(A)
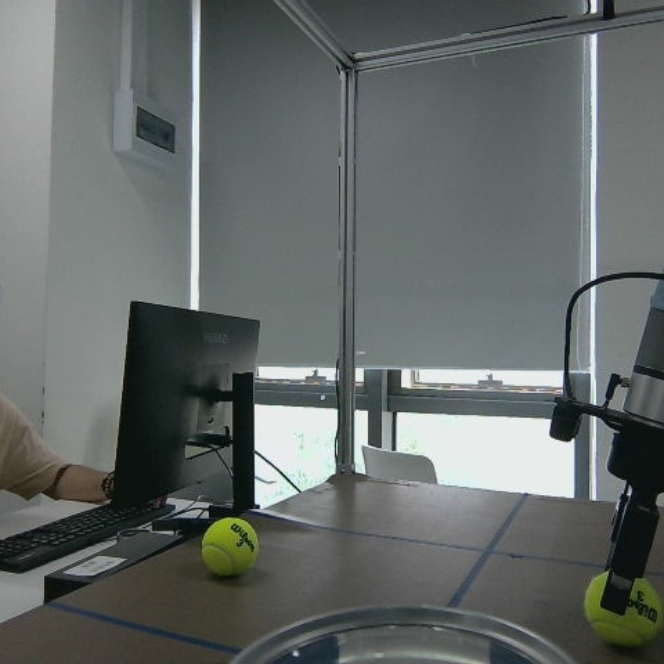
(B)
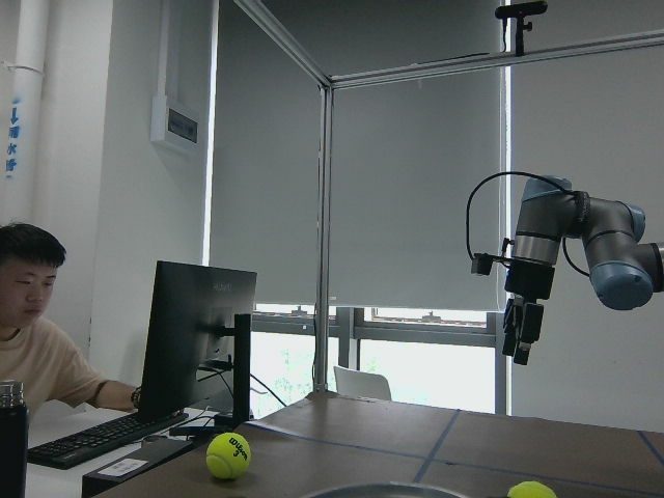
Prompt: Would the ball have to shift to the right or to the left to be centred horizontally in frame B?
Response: Right

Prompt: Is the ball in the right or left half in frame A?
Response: Left

